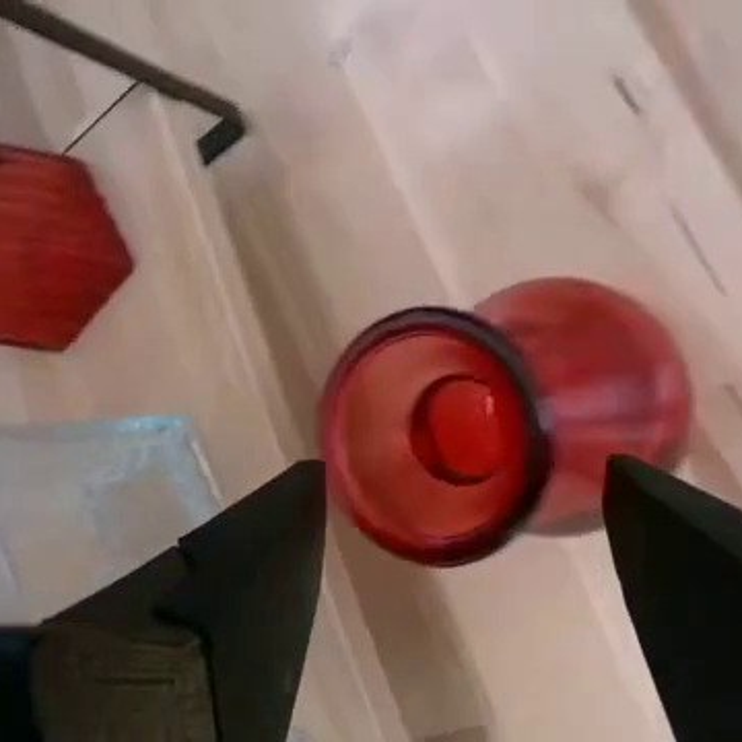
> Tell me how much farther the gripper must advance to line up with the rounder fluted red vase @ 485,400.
The rounder fluted red vase @ 485,400 is 0.3 inches ahead.
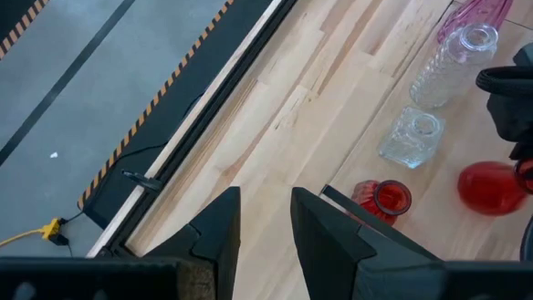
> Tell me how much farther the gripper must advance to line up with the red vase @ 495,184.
The red vase @ 495,184 is 8.4 inches ahead.
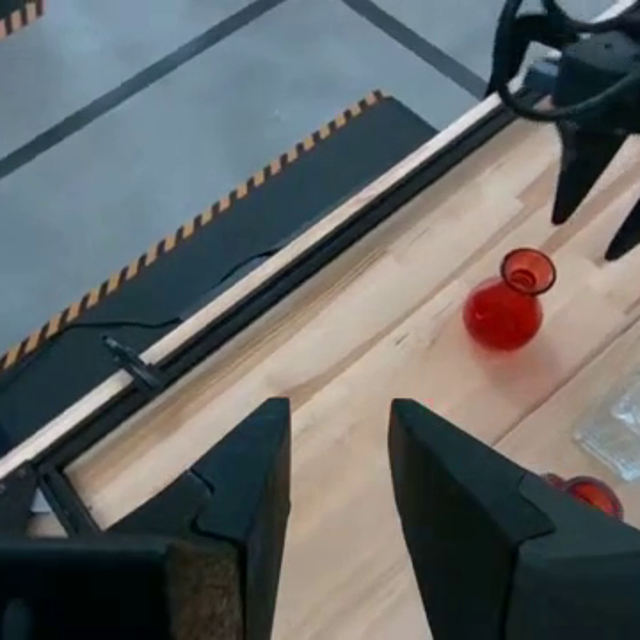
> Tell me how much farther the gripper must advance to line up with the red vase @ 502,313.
The red vase @ 502,313 is 14.5 inches ahead.
